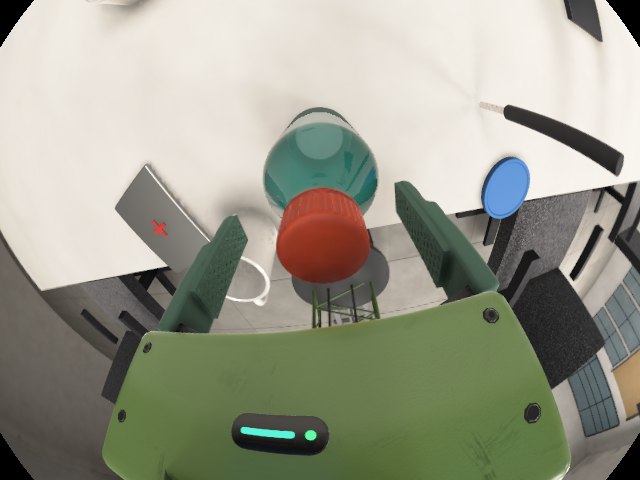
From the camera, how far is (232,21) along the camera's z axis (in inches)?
5.22

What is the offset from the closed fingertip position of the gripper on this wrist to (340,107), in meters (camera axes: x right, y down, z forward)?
(0.023, -0.114, 0.052)

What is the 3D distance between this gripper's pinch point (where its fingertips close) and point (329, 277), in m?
0.07

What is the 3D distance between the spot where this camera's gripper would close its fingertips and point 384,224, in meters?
0.16

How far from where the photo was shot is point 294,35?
0.489 feet

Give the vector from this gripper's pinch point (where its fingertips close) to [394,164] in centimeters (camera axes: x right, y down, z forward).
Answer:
(8.7, -6.7, 8.9)

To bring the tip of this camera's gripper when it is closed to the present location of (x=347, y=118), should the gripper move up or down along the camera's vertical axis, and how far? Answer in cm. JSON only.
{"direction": "up", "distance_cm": 10.5}

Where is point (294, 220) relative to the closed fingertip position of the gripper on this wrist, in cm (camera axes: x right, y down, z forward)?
(-0.5, 1.2, -7.8)

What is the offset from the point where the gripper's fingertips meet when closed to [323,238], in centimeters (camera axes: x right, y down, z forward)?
(0.4, 1.8, -7.4)

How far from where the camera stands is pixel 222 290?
4.36 inches

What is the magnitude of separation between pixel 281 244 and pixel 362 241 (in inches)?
1.03

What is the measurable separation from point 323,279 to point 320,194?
31 millimetres

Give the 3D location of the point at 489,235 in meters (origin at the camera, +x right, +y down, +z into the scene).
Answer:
(1.069, -0.028, 1.140)

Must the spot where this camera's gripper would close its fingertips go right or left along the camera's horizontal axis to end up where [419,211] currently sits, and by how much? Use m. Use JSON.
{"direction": "right", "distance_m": 0.050}

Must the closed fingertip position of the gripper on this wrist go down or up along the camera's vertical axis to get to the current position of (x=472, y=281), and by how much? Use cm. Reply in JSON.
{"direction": "down", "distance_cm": 3.2}

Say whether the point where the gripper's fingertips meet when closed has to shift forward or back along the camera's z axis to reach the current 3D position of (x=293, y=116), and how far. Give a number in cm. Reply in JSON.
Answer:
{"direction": "forward", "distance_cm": 5.7}

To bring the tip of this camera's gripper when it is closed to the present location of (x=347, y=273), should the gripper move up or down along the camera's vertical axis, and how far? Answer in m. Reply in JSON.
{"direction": "down", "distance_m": 0.030}

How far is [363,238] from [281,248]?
0.03 m

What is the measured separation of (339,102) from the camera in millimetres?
194

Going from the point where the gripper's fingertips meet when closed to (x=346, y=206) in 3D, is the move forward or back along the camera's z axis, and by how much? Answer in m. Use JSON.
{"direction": "back", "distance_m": 0.074}
